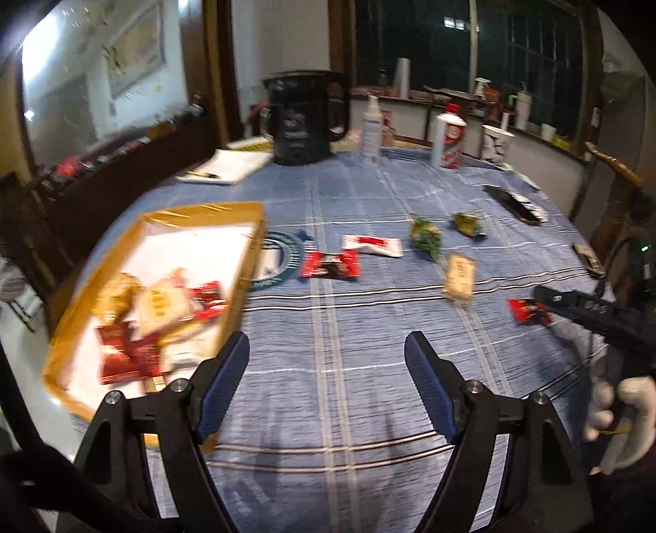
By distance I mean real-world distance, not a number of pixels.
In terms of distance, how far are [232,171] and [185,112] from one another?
1188mm

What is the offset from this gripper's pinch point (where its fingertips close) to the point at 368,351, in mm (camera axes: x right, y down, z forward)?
(38, 36, 79)

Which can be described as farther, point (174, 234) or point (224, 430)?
point (174, 234)

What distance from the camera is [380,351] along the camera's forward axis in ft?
0.688

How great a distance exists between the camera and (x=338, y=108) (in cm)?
52.9

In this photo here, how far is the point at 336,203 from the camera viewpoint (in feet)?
1.345

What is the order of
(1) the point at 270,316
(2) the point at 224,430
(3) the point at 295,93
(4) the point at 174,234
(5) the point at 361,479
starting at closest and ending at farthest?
(5) the point at 361,479 < (2) the point at 224,430 < (1) the point at 270,316 < (4) the point at 174,234 < (3) the point at 295,93

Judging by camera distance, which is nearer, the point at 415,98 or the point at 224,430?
the point at 224,430

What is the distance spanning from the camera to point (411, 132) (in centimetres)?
135.3

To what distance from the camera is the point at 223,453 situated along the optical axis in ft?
0.458

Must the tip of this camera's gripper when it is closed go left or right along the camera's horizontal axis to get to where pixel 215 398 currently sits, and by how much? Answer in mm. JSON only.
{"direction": "left", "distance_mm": 37}

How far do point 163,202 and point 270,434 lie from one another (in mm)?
513

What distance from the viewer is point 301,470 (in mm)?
135

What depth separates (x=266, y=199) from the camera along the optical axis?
1.404 feet

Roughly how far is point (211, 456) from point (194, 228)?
0.318 metres

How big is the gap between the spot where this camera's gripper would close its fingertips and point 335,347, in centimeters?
9.0

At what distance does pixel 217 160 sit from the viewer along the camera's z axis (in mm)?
597

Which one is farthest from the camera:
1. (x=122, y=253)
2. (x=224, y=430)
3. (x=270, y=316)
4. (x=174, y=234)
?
(x=174, y=234)

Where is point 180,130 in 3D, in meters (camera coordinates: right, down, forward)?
(-0.877, -0.844, 1.167)

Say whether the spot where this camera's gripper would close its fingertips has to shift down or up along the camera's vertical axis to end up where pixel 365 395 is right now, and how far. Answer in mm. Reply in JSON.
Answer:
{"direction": "down", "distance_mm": 64}

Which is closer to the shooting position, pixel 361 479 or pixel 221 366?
pixel 221 366

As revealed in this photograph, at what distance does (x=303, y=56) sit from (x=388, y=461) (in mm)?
1968

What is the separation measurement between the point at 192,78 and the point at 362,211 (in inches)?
67.35

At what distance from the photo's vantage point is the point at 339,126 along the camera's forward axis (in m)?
0.555

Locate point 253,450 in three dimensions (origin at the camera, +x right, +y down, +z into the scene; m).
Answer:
(-0.053, 0.132, 0.144)

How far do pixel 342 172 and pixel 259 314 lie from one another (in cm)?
38.5

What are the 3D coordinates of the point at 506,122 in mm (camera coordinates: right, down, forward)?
(480, -393, 453)
